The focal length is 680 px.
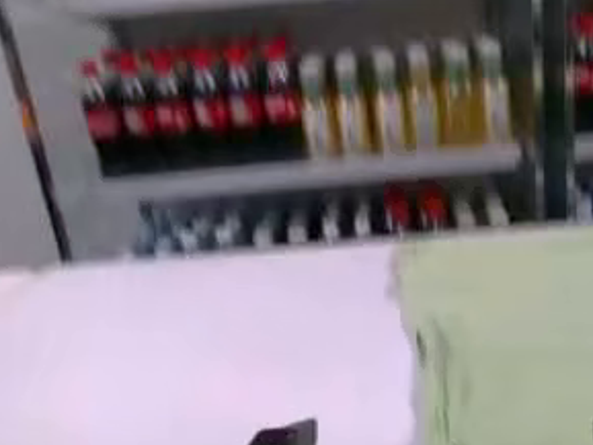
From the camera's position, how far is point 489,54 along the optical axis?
1.290 m

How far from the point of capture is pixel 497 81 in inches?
50.96

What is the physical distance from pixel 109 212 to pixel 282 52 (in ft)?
1.672

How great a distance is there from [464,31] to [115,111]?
674mm

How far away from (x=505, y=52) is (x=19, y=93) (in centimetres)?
89.9

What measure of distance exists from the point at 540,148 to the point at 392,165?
0.942ft

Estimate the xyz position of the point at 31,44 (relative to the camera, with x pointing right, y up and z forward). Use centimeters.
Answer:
(-48.5, 33.1, 139.9)

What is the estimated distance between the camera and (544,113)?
123.5cm

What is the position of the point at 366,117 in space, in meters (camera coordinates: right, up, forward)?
(0.139, 0.201, 1.322)

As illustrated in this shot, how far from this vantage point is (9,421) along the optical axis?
43.4cm

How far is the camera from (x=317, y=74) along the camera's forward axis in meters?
1.301

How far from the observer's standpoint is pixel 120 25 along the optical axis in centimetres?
136.9

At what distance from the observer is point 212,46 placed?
136.0cm

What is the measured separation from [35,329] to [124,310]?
6.1cm

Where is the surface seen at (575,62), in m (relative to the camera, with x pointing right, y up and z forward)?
(0.527, 0.305, 1.232)

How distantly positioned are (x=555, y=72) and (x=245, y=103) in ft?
1.888

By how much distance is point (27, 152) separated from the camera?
212.0 centimetres

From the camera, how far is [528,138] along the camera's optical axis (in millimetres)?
1280
